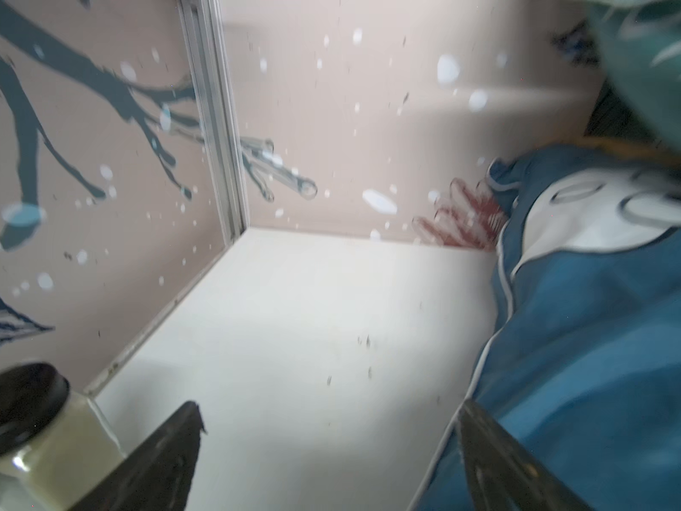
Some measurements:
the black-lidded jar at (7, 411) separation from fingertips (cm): 16.4
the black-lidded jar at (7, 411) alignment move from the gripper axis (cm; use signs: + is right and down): (-15.6, 4.1)
